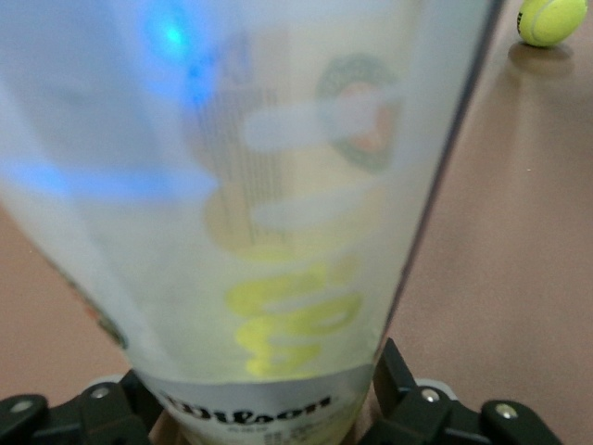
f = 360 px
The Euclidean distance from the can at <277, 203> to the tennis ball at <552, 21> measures 48.1 cm.
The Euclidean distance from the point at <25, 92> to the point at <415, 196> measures 21.3 cm.
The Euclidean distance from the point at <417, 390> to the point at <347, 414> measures 2.8 cm.
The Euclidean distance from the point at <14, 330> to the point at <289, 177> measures 18.2 cm.
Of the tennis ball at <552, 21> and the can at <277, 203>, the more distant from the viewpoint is the tennis ball.
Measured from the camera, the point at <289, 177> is 8.3 cm away.
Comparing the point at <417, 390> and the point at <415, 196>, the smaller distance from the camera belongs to the point at <417, 390>.
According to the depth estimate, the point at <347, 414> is 12.4 cm from the camera.
